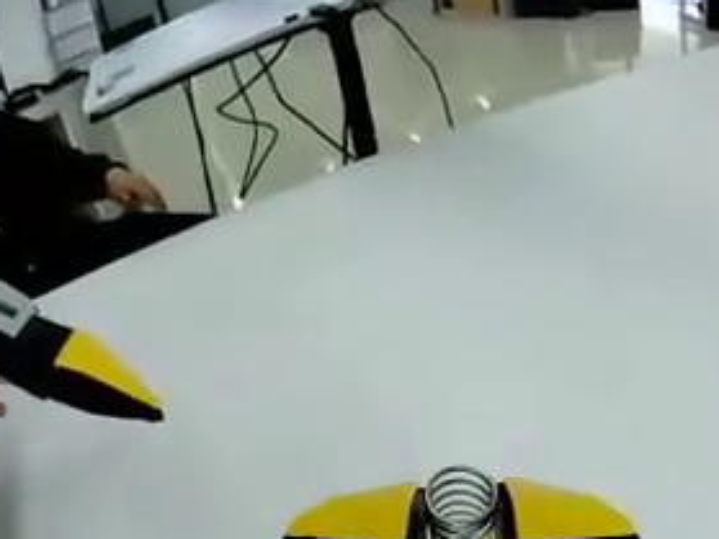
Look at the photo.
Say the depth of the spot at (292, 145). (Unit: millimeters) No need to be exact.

2679 millimetres

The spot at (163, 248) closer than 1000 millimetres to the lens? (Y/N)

Y

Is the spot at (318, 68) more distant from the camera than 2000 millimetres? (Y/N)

Y

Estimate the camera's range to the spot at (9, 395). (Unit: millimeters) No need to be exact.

334 millimetres

